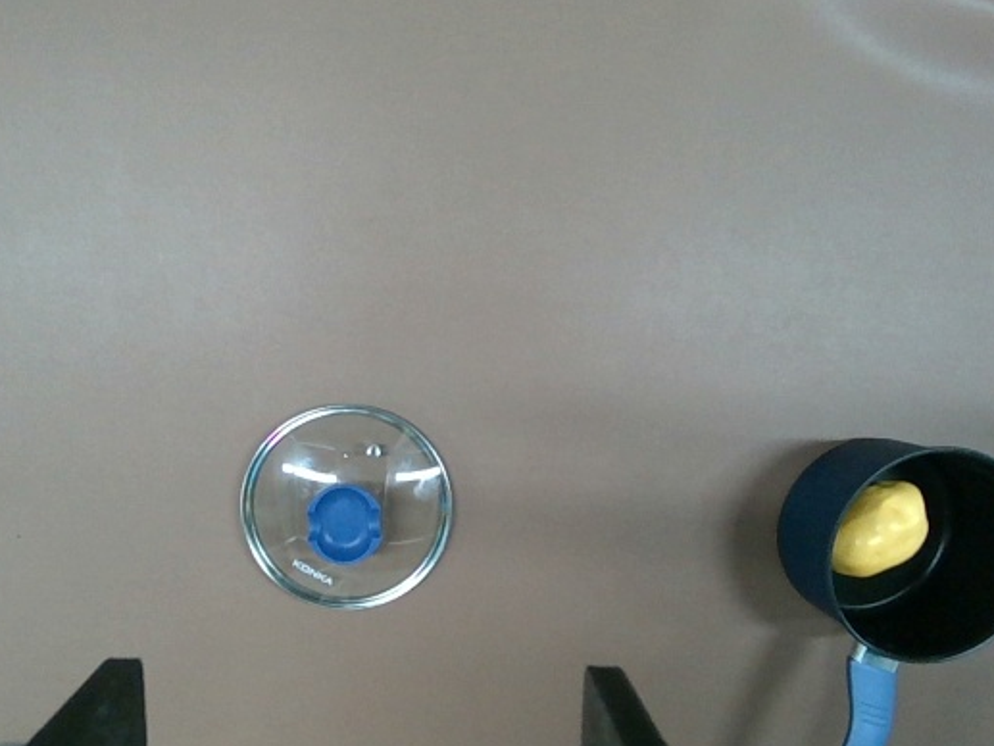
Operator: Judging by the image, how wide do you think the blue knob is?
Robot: about 5.2 cm
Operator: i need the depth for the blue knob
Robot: about 55.4 cm
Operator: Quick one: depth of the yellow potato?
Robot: about 58.2 cm
